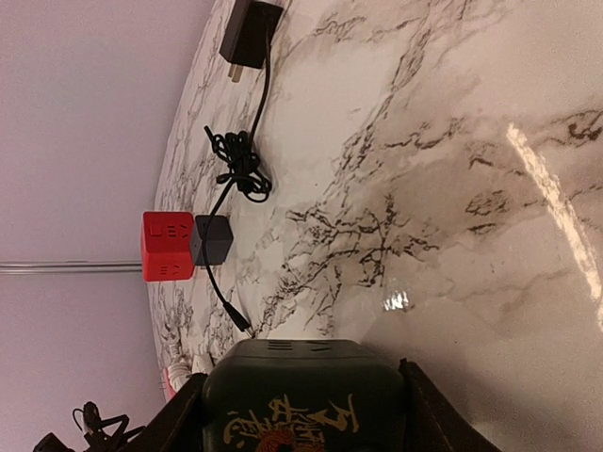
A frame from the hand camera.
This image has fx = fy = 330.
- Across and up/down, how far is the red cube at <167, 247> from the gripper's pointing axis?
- left by 134 mm, down by 78 mm
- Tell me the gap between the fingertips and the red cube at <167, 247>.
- 272 mm
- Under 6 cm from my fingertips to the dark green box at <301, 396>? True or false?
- true
